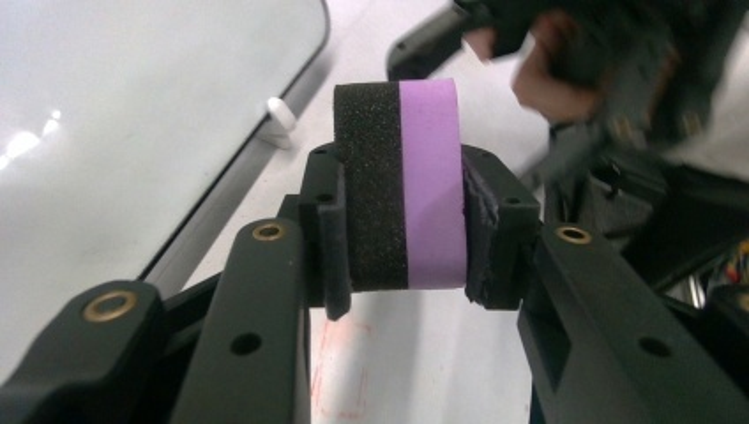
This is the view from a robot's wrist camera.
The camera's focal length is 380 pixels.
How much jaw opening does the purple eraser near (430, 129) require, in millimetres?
~16 millimetres

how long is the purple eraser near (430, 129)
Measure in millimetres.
~58 millimetres

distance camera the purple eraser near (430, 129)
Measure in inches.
~4.2 inches

